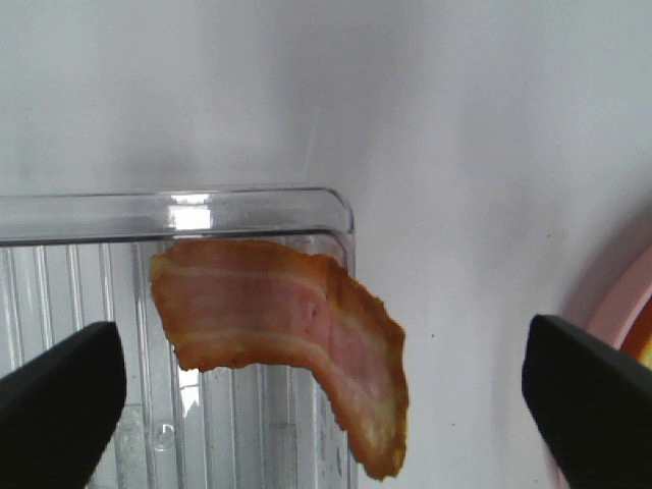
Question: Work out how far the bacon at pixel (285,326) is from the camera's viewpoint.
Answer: I'd estimate 18.6cm.

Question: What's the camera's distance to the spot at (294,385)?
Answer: The spot at (294,385) sits about 19.9cm away.

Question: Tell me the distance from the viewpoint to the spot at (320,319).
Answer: I'd estimate 17.0cm.

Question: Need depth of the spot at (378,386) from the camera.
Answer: 11.6cm from the camera.

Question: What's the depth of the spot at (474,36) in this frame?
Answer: The depth is 19.2cm.

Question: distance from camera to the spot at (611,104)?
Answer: Looks like 20.2cm.

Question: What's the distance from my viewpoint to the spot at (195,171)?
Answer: About 18.5cm from the camera.

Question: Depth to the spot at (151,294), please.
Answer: About 18.5cm.

